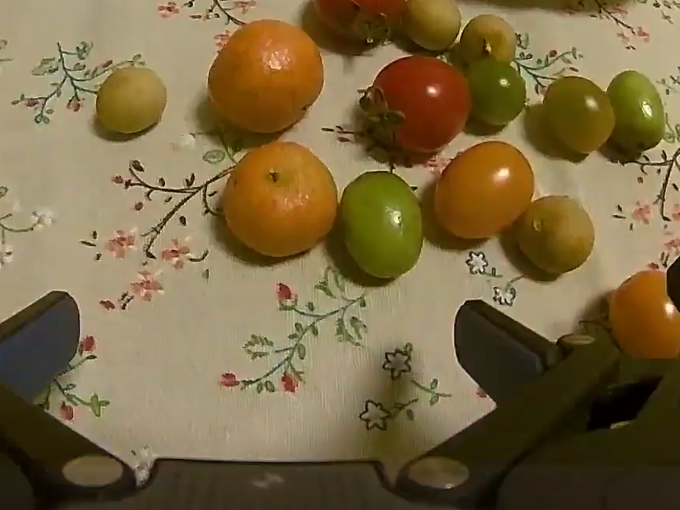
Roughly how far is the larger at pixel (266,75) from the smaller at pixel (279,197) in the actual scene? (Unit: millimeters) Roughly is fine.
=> About 46 mm apart.
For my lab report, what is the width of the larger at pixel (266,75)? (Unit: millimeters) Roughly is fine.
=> Close to 39 mm.
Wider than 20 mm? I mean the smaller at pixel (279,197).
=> yes
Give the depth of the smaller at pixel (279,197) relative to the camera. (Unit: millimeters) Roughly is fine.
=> About 180 mm.
